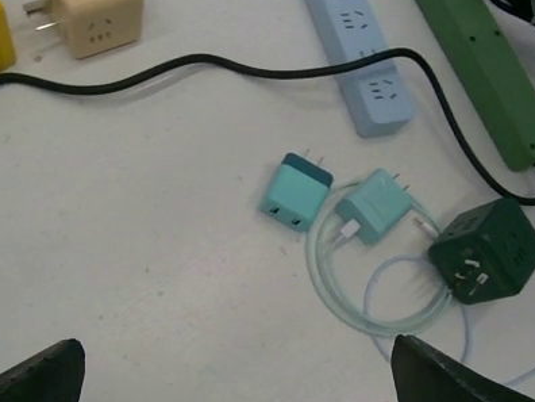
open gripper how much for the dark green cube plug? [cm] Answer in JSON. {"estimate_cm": 7.3}
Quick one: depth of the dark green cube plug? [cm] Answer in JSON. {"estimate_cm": 36.8}
